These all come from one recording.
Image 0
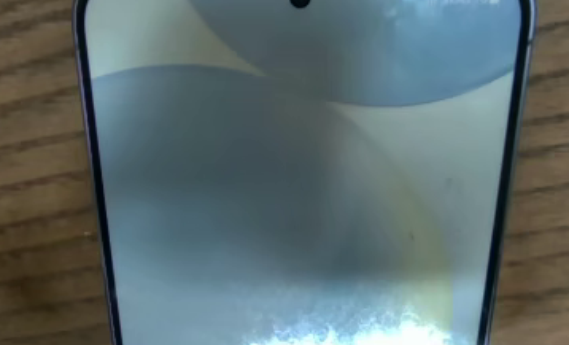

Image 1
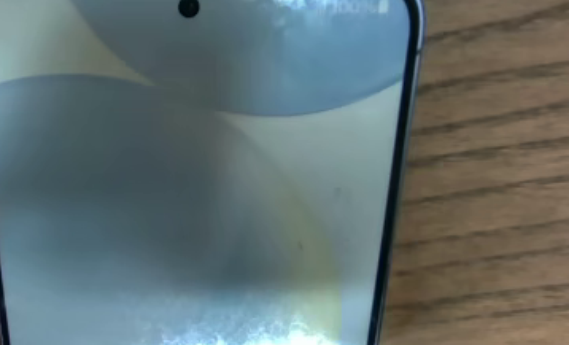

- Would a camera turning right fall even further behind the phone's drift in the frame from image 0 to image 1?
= yes
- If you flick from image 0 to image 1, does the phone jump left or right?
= left
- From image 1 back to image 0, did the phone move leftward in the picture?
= no
